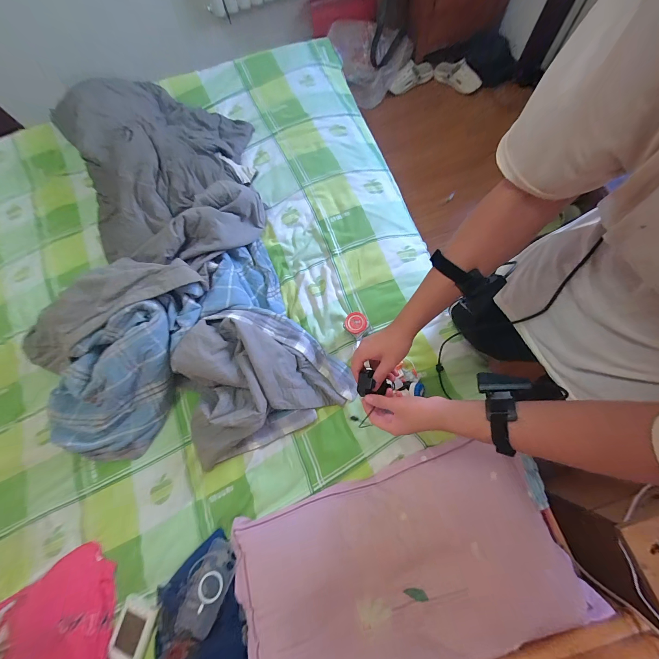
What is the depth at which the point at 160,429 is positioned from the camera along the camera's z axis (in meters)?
0.782

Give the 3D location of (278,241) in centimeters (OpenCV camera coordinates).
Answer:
(-17.9, -30.9, 98.7)

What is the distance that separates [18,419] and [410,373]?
1190 millimetres

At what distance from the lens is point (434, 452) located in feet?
2.321

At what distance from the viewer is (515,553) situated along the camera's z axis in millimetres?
635

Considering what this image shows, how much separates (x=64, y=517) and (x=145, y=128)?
123.8 centimetres

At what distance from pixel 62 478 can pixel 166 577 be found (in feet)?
1.346

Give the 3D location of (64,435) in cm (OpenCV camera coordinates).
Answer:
(-70.3, 28.0, 74.5)

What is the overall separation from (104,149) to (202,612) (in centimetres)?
138.6

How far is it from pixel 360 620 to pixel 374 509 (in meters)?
0.203

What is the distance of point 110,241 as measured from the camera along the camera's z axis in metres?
0.930

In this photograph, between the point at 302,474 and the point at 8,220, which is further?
the point at 8,220

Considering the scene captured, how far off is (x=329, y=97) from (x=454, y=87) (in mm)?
1028

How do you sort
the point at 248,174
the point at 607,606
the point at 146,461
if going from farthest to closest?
the point at 248,174, the point at 146,461, the point at 607,606

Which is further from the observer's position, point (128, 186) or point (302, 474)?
point (128, 186)

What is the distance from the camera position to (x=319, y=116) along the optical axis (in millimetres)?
1109

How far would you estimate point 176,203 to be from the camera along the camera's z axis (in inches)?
36.52

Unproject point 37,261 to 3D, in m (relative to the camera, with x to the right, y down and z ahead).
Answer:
(-1.054, -0.245, 1.016)

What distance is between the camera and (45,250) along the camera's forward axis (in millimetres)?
1027

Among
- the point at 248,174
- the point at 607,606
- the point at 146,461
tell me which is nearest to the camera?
the point at 607,606

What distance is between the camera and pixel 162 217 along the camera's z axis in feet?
3.020

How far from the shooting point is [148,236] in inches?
34.34
